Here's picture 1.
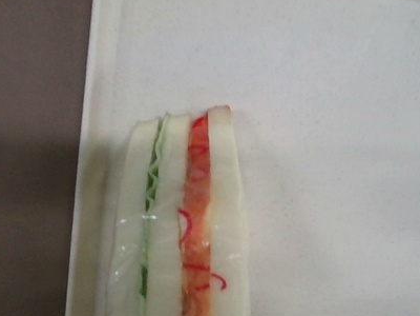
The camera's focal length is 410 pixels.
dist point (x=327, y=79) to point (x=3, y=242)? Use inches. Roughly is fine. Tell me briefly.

Somewhere around 7 in.

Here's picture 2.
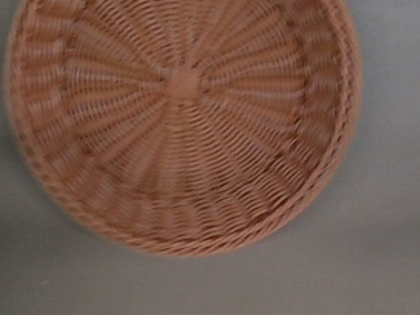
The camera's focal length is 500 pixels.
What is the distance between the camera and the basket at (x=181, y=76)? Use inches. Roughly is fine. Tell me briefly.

18 in.

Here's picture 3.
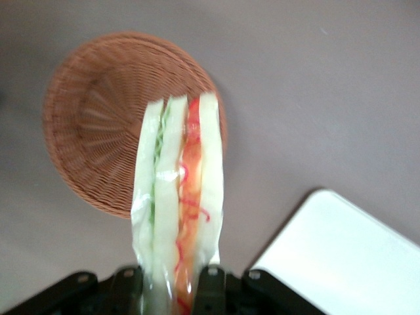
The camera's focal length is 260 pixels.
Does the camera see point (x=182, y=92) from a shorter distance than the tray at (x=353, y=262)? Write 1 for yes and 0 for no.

1

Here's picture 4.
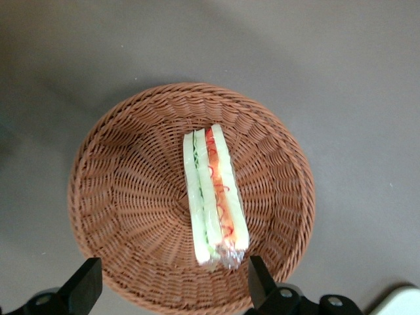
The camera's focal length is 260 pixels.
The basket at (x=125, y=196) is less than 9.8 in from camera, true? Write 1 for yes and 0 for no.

0

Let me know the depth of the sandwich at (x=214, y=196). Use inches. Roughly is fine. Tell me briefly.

Maybe 10 in.

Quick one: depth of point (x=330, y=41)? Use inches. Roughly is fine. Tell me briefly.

About 12 in from the camera.

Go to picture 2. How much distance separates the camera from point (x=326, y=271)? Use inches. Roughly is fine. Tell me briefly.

Estimated at 20 in.

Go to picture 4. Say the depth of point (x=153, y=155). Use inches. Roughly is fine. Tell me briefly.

It's about 13 in away.

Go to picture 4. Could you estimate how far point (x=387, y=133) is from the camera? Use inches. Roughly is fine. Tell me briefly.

Depth: 13 in.

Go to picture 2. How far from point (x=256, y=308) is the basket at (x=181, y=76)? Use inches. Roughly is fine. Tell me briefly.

My estimate is 10 in.

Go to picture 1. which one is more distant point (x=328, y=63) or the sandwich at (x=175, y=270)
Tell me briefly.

Point (x=328, y=63) is further away.

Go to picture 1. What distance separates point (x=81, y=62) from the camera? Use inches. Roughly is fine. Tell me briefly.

It's 8 in away.

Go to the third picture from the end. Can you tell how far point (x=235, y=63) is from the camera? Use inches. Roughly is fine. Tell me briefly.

Its depth is about 18 in.

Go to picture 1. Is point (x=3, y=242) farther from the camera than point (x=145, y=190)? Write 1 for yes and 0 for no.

1

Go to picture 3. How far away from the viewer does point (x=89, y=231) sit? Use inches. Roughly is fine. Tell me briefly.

Point (x=89, y=231) sits about 20 in away.

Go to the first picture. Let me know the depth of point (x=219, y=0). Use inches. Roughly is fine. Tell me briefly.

Somewhere near 8 in.

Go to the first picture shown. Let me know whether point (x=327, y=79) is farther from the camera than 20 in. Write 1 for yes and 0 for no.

0

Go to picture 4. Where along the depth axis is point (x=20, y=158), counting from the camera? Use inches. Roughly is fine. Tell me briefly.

Around 14 in.

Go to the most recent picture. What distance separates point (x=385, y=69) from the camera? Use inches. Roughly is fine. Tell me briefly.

Around 12 in.

